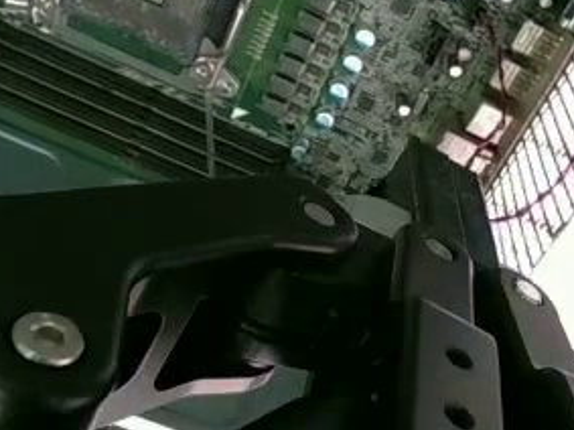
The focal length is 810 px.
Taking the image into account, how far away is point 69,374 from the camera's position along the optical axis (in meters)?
0.075

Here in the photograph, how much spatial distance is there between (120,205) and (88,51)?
0.918 ft

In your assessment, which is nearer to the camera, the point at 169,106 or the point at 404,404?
the point at 404,404

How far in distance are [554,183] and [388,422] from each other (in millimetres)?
186

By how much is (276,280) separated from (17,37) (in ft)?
0.956

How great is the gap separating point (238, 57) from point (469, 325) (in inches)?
10.73

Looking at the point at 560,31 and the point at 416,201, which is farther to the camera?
the point at 560,31

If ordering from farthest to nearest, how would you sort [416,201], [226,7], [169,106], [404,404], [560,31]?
[169,106] > [226,7] > [560,31] > [416,201] > [404,404]

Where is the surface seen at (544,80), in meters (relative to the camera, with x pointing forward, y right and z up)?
(0.317, 0.104, 0.054)

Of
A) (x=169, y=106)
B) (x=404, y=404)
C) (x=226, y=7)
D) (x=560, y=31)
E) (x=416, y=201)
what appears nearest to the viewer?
(x=404, y=404)

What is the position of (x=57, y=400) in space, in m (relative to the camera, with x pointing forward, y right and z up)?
(0.073, -0.020, -0.016)

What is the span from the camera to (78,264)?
3.49 inches

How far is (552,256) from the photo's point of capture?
0.214 metres

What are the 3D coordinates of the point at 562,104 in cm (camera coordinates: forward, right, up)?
(29.0, 10.2, 4.1)

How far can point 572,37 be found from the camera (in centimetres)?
30.5

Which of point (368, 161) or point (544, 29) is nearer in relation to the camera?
point (544, 29)

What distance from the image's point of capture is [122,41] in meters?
0.359

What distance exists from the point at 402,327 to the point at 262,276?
0.074 ft

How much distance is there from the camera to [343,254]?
11.6 centimetres

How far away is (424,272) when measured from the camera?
113 millimetres

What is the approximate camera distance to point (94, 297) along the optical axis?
8.5cm

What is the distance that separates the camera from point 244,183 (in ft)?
0.386

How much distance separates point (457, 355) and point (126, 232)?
0.042m
